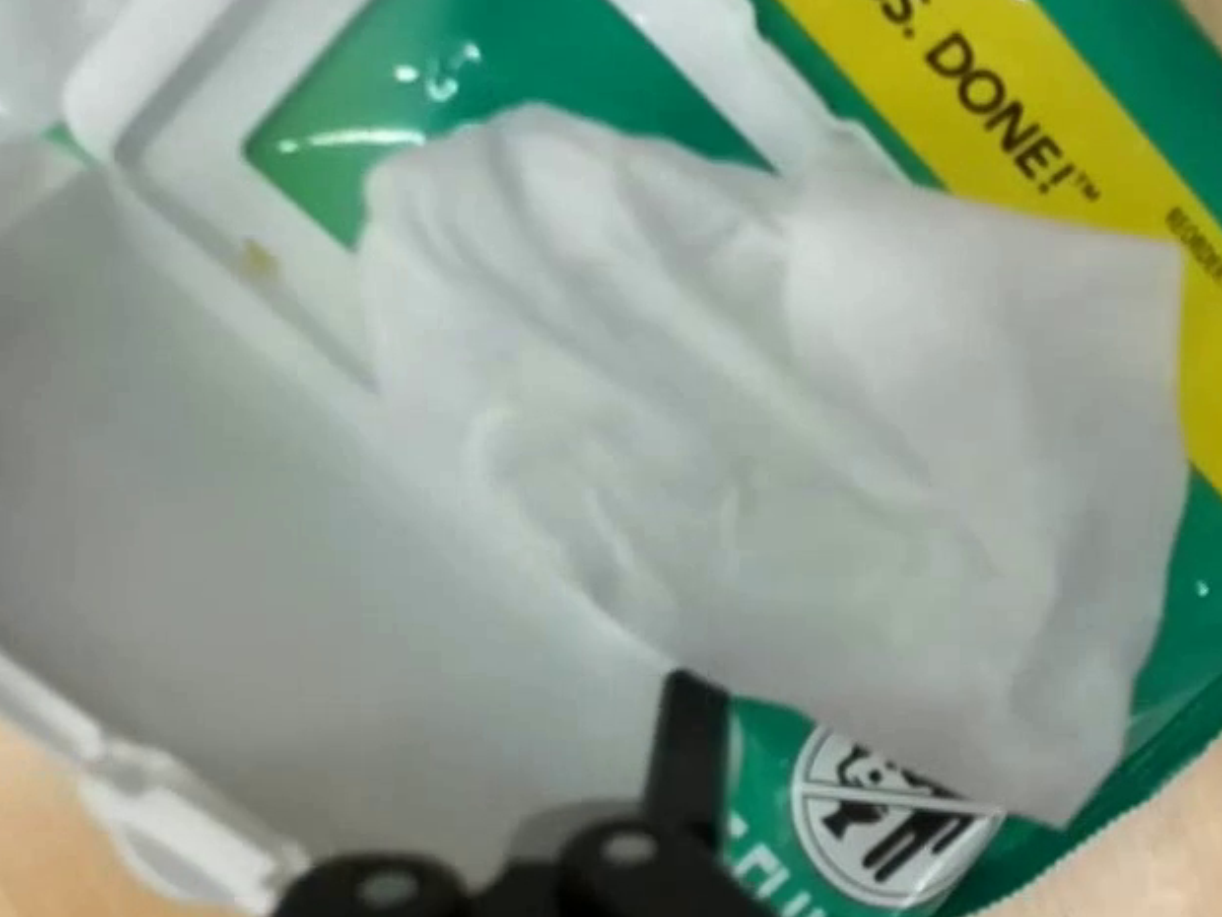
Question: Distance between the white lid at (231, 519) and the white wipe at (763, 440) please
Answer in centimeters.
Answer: 5.8

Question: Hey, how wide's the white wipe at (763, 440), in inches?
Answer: 3.4

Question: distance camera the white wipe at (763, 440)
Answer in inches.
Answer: 5.7

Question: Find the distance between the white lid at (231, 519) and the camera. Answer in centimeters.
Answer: 15.4

